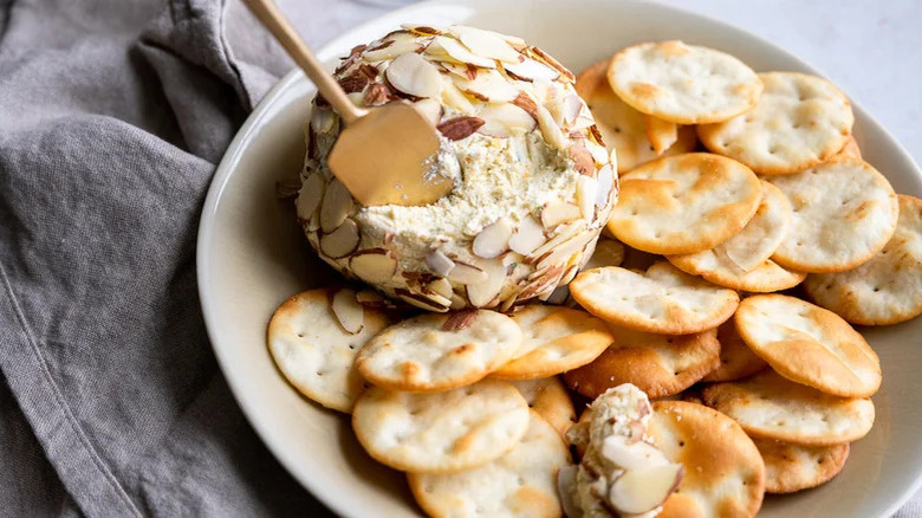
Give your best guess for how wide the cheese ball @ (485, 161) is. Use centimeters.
About 9.2 cm, judging by the image.

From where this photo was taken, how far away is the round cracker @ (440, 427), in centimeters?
It's roughly 42.5 cm from the lens.

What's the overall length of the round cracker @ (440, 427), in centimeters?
5.0 cm.

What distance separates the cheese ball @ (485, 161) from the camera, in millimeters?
Approximately 432 mm.

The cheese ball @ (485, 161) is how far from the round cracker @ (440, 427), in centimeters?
Straight line: 7.8 cm.

